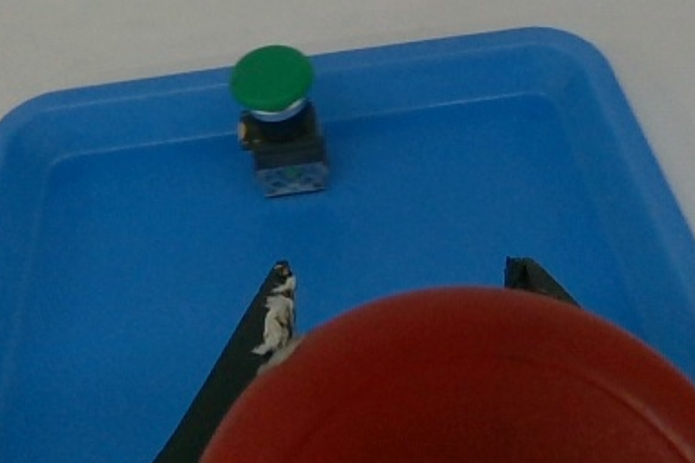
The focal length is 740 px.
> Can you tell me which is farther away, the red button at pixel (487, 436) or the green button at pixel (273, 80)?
green button
